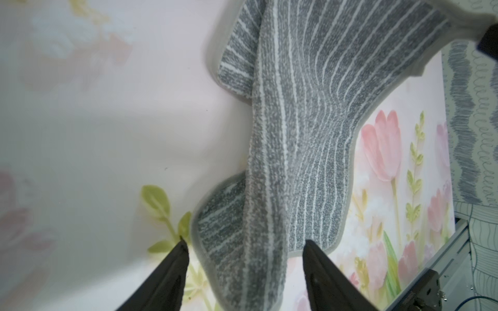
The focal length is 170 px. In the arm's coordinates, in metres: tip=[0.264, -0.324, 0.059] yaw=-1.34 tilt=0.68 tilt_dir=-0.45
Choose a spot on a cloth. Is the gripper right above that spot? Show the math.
Cloth: at (317, 58)
Where the gripper would land: (223, 226)
Error right in the picture ≈ 0.072 m
Error up in the picture ≈ 0.125 m
Picture right, in the arm's axes = (cos(yaw), sin(yaw)) = (cos(-1.34), sin(-1.34)) = (0.229, -0.973)
Picture up, in the arm's axes = (-sin(yaw), cos(yaw)) = (0.973, 0.229)
Move = error right × picture right + error up × picture up = 0.072 × (0.229, -0.973) + 0.125 × (0.973, 0.229) = (0.138, -0.041) m
New position = tip + move = (0.264, -0.324) + (0.138, -0.041) = (0.402, -0.365) m
Distance to move = √(0.138² + (-0.041)²) = 0.144 m
Lined up (within 0.02 m)? 0.144 ≥ 0.02, so no
